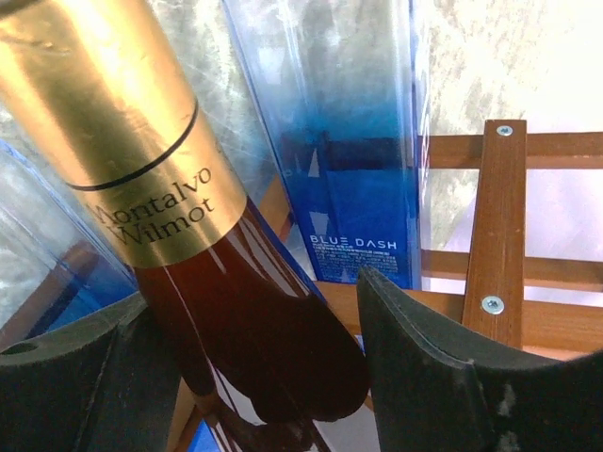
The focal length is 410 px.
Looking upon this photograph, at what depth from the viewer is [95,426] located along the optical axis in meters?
0.069

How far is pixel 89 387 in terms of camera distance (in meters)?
0.067

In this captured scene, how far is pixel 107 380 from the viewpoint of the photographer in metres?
0.073

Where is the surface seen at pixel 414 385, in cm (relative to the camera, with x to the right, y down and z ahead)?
(1.9, 2.8, 7.1)

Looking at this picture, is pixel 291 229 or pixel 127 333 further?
pixel 291 229

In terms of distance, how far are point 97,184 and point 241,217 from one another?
0.028m

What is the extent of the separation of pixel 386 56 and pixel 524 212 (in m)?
0.093

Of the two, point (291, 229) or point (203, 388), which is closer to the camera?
point (203, 388)

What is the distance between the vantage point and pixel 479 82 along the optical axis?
0.993 ft

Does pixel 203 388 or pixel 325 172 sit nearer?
pixel 203 388

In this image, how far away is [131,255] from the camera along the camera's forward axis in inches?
3.03

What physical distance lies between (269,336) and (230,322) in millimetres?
11

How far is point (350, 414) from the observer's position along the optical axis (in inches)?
4.38

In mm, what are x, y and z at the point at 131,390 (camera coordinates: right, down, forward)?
(-36, 34, 84)

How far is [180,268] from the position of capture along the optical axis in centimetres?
7.8

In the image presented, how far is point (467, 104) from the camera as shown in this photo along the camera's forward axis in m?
0.312

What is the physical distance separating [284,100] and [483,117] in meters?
0.241

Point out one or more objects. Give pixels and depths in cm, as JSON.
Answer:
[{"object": "wine bottle", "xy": [167, 188], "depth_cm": 6.8}]
